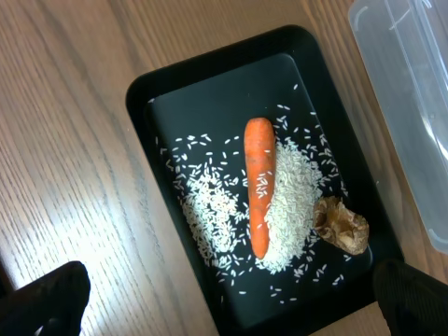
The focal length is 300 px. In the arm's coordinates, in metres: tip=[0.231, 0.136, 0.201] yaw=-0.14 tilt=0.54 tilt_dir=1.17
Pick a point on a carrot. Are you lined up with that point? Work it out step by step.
Carrot: pixel (260, 144)
Spot straight below the gripper: (199, 215)
Offset right in the picture: about 0.056 m
Offset up in the picture: about 0.069 m
Picture right, in the arm's axes = (cos(yaw), sin(yaw)) = (cos(-0.14), sin(-0.14)) = (0.990, -0.140)
Picture up, in the arm's axes = (-sin(yaw), cos(yaw)) = (0.140, 0.990)
Move = offset right * picture right + offset up * picture up = 0.056 * (0.990, -0.140) + 0.069 * (0.140, 0.990) = (0.065, 0.060) m
Target = tip + move = (0.231, 0.136) + (0.065, 0.060) = (0.296, 0.196) m
Length of the move = sqrt(0.065^2 + 0.060^2) = 0.088 m
Lined up (within 0.02 m)? 0.088 >= 0.02, so no
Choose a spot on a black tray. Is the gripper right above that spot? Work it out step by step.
Black tray: pixel (196, 98)
Spot straight below the gripper: (199, 215)
Offset right in the picture: about -0.005 m
Offset up in the picture: about 0.117 m
Picture right, in the arm's axes = (cos(yaw), sin(yaw)) = (cos(-0.14), sin(-0.14)) = (0.990, -0.140)
Picture up, in the arm's axes = (-sin(yaw), cos(yaw)) = (0.140, 0.990)
Move = offset right * picture right + offset up * picture up = -0.005 * (0.990, -0.140) + 0.117 * (0.140, 0.990) = (0.011, 0.117) m
Target = tip + move = (0.231, 0.136) + (0.011, 0.117) = (0.242, 0.253) m
Length of the move = sqrt(0.011^2 + 0.117^2) = 0.118 m
Lined up (within 0.02 m)? 0.118 >= 0.02, so no
